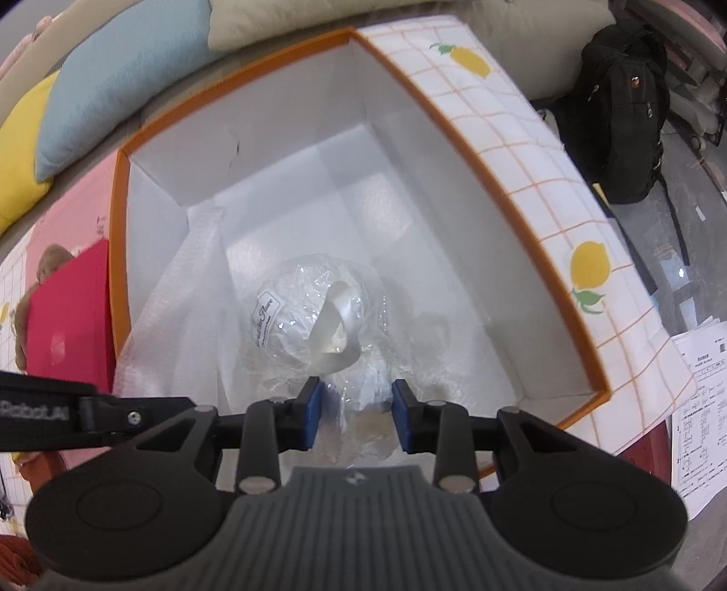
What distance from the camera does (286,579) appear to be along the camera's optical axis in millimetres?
35

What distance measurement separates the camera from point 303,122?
275mm

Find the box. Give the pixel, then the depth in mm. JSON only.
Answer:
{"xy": [454, 132], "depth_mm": 156}

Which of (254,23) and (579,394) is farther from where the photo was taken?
(254,23)

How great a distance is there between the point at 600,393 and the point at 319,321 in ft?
0.409

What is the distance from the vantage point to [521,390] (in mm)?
221

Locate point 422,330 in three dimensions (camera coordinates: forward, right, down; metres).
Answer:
(0.248, 0.047, 0.017)

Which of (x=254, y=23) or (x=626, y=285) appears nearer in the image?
(x=626, y=285)

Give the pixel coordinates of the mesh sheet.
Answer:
(172, 318)

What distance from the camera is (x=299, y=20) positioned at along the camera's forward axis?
1.138 ft

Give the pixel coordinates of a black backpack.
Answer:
[631,91]

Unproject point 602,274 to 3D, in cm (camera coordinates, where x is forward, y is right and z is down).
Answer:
(23.7, 20.9, -2.8)

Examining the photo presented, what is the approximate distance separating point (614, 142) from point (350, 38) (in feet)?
1.972

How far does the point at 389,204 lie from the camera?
0.278 m

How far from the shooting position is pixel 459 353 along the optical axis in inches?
9.40

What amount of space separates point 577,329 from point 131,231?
276 millimetres

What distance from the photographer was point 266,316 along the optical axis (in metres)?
0.141

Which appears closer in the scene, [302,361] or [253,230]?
[302,361]

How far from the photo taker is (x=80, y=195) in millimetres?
382

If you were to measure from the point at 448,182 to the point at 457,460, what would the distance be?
6.82 inches
